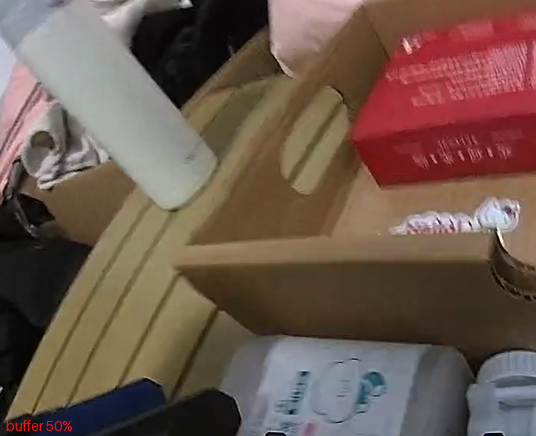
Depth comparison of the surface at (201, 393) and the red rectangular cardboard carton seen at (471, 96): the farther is the red rectangular cardboard carton seen at (471, 96).
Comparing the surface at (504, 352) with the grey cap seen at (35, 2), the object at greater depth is the grey cap seen at (35, 2).
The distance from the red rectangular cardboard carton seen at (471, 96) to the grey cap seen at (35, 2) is two hundred seventy-four millimetres.
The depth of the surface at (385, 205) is two hundred twenty-eight millimetres.
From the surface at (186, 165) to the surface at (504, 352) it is two hundred eighty-five millimetres.
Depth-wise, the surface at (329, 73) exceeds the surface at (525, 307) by one hundred forty-seven millimetres.
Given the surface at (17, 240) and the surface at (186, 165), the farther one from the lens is the surface at (17, 240).
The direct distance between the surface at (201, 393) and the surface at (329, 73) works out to one hundred eighty-two millimetres.
